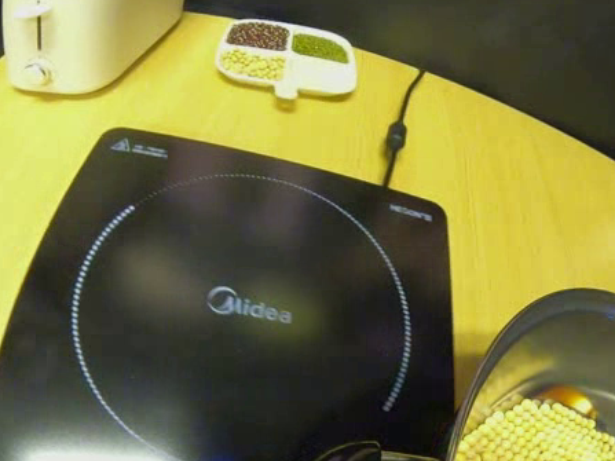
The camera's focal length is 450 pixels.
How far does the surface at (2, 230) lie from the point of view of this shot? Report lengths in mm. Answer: The depth is 259 mm.
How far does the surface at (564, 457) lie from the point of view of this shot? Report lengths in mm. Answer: The depth is 176 mm.
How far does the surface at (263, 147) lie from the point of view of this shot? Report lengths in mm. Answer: The depth is 377 mm.
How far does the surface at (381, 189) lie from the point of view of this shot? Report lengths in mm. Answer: The depth is 320 mm.
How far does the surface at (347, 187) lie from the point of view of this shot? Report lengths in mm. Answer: The depth is 309 mm.
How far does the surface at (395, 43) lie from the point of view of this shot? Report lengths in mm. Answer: The depth is 509 mm.
